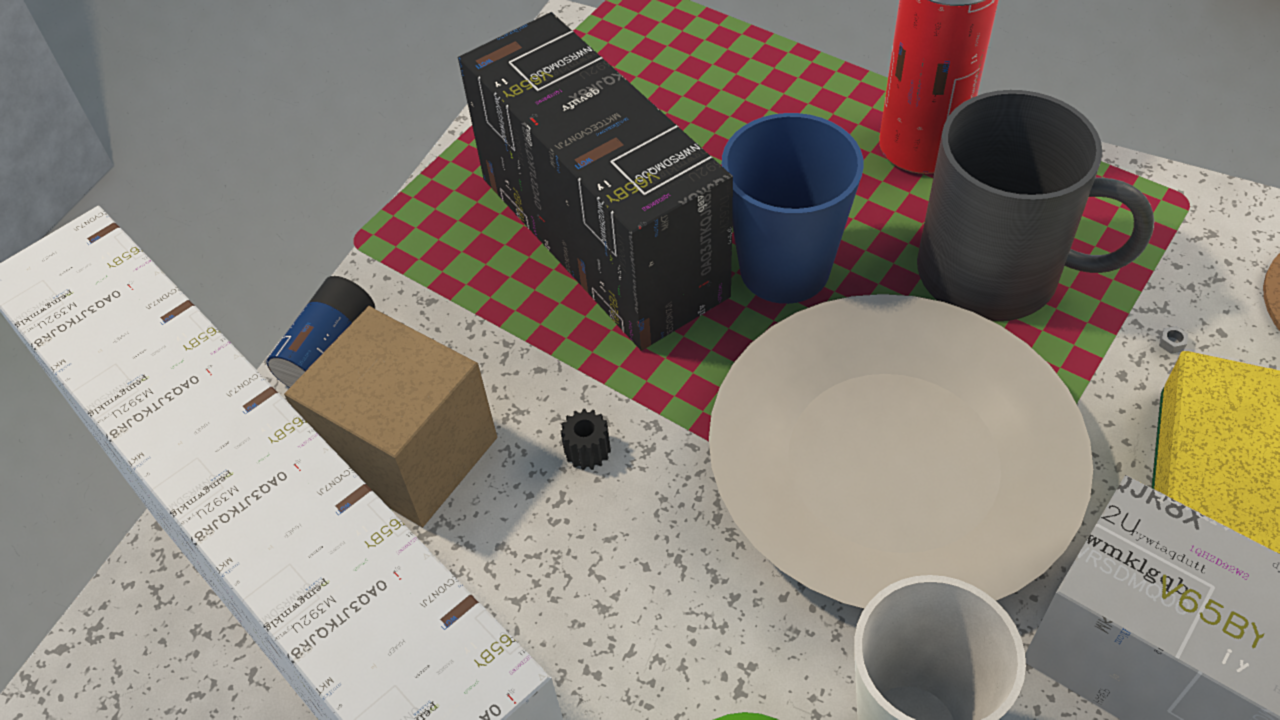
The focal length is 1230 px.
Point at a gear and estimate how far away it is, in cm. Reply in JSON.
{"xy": [585, 439], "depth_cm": 63.3}
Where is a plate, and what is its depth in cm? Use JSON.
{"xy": [899, 449], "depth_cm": 64.1}
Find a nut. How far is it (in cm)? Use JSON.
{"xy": [1176, 335], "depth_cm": 67.7}
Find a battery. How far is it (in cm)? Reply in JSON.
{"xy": [318, 327], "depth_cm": 67.2}
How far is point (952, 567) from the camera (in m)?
0.59
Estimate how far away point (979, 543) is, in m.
0.60
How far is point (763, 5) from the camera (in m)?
2.33
